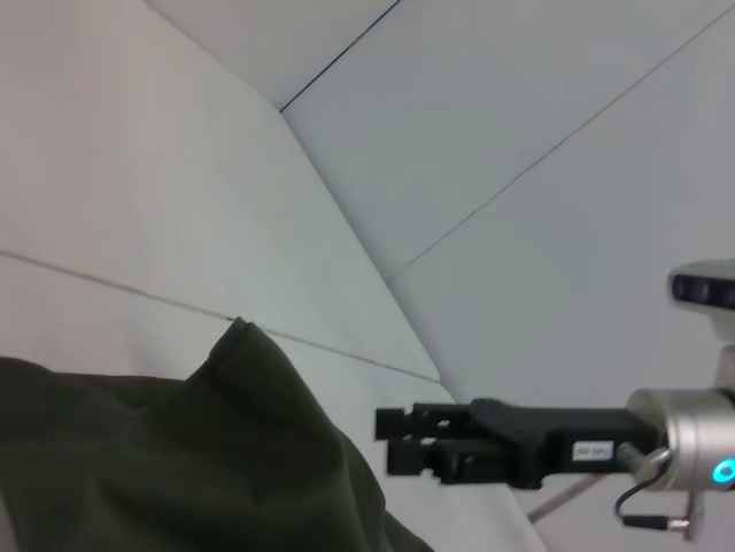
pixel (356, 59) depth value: 116.0 cm.
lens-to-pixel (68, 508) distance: 31.4 cm.
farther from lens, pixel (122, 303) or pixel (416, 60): Pixel (416, 60).
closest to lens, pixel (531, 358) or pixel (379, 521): Pixel (379, 521).
